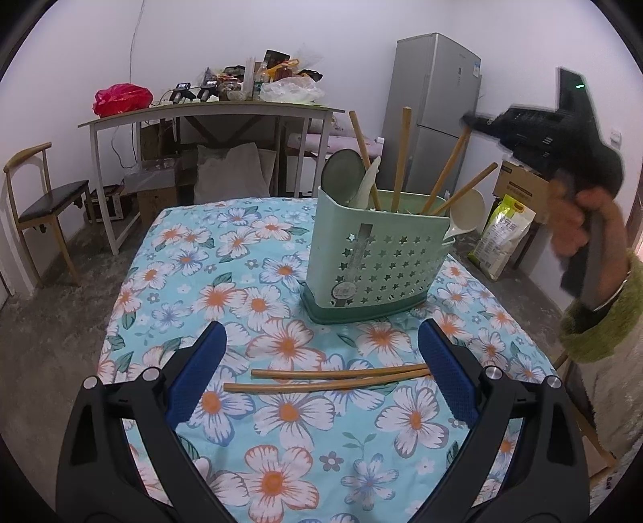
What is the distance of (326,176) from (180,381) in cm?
20.1

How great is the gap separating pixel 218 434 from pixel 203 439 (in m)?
0.014

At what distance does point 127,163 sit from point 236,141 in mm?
895

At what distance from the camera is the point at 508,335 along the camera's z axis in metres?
0.278

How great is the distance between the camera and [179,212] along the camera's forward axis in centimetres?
43.3

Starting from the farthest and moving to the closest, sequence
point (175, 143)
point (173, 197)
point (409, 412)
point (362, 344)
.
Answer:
point (175, 143) → point (173, 197) → point (362, 344) → point (409, 412)

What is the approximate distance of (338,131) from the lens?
1.973 meters

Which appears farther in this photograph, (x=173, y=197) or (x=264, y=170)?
(x=264, y=170)

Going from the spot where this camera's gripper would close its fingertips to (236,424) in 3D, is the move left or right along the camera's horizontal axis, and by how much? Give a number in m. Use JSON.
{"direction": "left", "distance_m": 0.069}

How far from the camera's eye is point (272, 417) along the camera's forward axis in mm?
169

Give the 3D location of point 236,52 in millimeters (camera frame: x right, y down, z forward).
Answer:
(-729, -1726, 1458)

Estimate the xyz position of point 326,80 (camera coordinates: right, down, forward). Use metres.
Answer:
(0.035, -1.572, 1.803)

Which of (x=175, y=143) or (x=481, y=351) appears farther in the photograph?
(x=175, y=143)

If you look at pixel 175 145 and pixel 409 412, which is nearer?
pixel 409 412

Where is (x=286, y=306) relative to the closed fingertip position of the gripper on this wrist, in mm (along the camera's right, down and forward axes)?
(-41, 23, 145)

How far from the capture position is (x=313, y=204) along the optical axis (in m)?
0.492

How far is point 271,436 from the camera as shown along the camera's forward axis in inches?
6.09

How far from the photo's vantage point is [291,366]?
0.215 metres

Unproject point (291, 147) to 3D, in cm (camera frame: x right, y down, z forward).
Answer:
(-23.5, -82.3, 173.6)

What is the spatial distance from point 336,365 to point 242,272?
167 mm

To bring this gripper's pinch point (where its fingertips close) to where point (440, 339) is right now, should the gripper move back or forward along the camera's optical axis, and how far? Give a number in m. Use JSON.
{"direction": "back", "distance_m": 0.037}

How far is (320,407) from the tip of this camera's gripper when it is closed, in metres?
0.109

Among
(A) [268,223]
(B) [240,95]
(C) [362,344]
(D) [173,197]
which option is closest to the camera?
(C) [362,344]

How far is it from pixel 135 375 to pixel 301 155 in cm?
157.0

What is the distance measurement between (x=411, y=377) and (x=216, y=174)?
1386 millimetres

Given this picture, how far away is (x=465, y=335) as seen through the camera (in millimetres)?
279

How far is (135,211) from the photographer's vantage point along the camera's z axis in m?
1.370
